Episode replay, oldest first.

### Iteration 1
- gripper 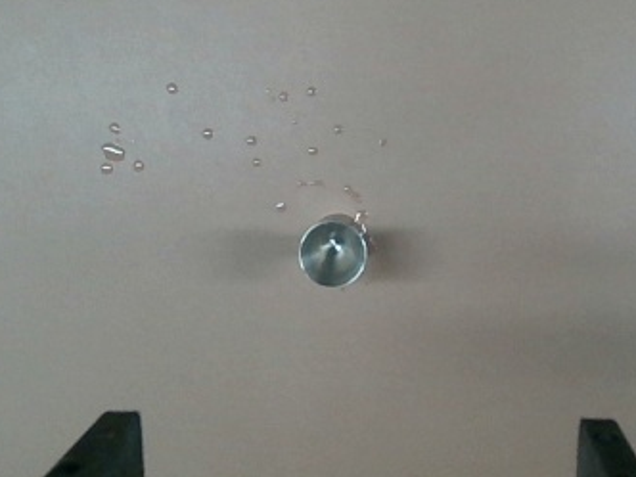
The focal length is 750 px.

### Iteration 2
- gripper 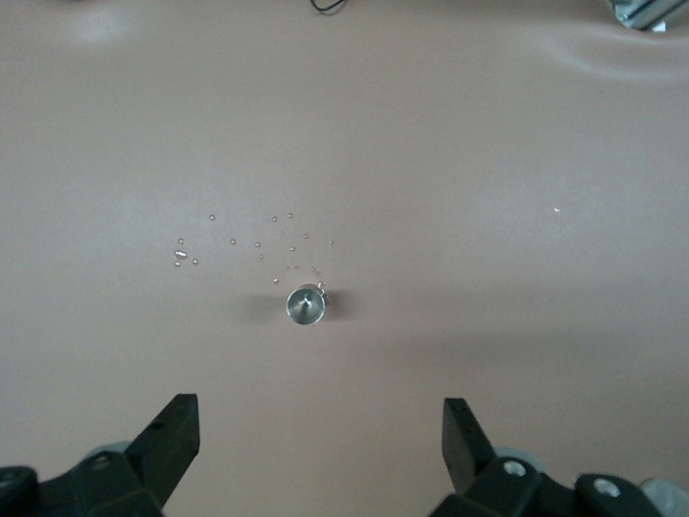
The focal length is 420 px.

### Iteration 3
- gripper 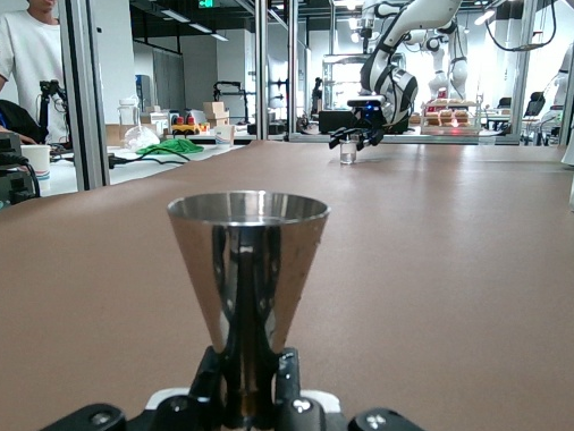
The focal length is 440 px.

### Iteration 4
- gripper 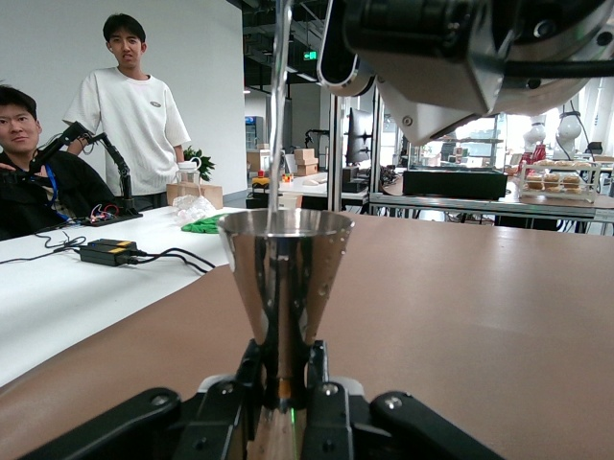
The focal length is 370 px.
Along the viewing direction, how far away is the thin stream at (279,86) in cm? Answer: The thin stream at (279,86) sits about 18.8 cm away.
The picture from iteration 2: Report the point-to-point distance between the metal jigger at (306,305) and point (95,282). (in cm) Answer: Close to 34.6 cm.
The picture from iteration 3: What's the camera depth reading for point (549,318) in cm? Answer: Point (549,318) sits about 31.3 cm away.
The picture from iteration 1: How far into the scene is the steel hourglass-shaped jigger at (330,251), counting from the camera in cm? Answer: The depth is 54.0 cm.
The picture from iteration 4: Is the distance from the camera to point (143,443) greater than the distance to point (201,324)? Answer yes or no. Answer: No
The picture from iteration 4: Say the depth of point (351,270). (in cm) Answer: Point (351,270) sits about 77.6 cm away.
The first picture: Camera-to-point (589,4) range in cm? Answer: Around 61.1 cm.
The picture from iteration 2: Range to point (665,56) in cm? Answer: It's 65.6 cm away.
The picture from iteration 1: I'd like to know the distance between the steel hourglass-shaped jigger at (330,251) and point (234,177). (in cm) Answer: About 15.0 cm apart.
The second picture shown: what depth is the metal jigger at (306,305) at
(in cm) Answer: Roughly 53.4 cm from the viewpoint.
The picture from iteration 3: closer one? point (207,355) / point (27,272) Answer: Pretty sure it's point (207,355).
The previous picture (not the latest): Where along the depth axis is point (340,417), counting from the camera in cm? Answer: Estimated at 12.1 cm.
